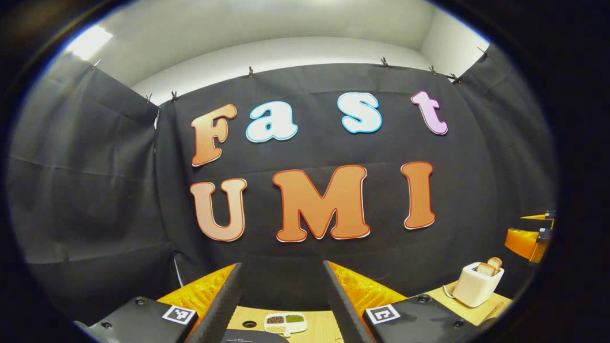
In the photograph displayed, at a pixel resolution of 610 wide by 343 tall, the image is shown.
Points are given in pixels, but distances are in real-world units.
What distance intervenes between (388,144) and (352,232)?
41.1 cm

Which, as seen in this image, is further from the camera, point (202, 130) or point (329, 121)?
point (202, 130)

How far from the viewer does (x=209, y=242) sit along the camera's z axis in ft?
2.361

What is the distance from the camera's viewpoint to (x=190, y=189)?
79.5 cm

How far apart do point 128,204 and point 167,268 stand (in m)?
0.441

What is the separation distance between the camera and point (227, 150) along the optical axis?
795 mm

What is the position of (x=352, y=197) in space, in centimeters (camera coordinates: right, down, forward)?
(17.4, 10.2, 64.8)

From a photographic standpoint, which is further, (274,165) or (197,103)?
(197,103)

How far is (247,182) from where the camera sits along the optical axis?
2.372 feet

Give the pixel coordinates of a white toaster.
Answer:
[477,284]

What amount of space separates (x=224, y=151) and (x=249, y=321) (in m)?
0.858

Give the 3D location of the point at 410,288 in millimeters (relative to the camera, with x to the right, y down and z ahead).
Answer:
(516, 575, 578)

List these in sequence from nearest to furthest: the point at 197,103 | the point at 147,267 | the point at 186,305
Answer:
the point at 186,305 < the point at 147,267 < the point at 197,103

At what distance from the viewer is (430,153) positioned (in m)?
0.683

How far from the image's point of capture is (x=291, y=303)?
1.936ft

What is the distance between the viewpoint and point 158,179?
2.583 ft

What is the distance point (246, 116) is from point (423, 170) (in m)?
0.837

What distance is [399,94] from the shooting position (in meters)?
0.726
